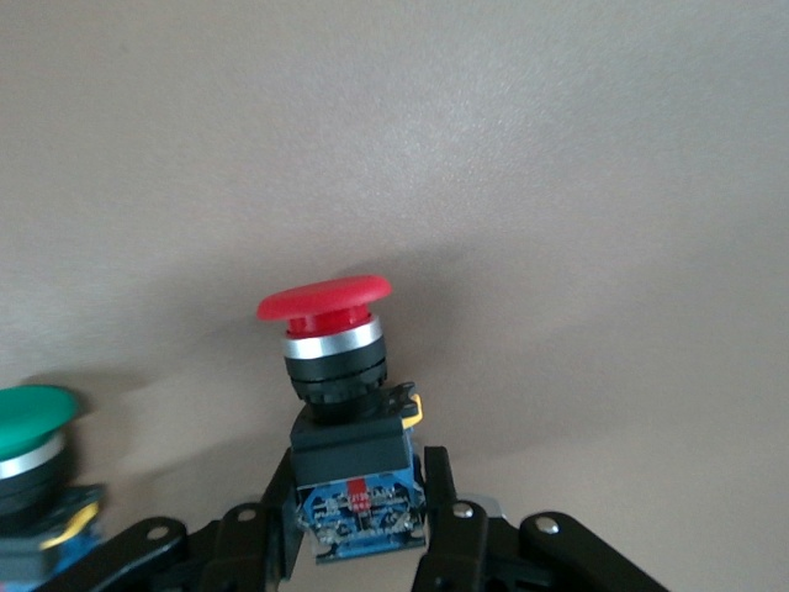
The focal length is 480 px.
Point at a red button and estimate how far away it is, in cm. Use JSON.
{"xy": [329, 307], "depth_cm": 13.1}
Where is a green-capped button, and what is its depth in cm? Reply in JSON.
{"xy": [33, 412], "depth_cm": 15.5}
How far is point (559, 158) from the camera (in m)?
0.16
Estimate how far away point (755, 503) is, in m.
0.19
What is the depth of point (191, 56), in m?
0.15
